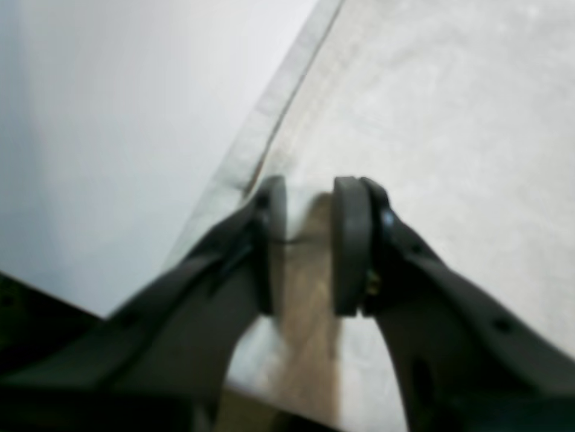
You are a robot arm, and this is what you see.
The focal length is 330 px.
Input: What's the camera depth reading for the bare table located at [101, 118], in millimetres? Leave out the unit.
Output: 129
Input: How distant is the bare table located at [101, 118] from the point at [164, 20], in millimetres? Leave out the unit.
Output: 45
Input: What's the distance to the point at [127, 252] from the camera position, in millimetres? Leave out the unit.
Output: 129
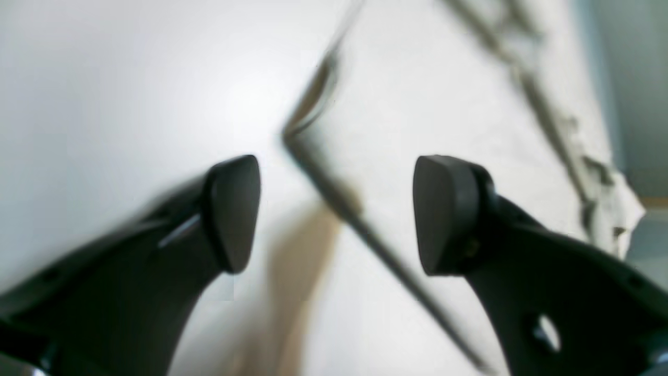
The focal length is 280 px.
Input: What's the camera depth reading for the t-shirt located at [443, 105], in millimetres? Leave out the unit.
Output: 224
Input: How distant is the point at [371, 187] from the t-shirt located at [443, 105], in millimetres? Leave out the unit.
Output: 107
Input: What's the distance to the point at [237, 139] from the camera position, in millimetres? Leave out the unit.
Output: 124
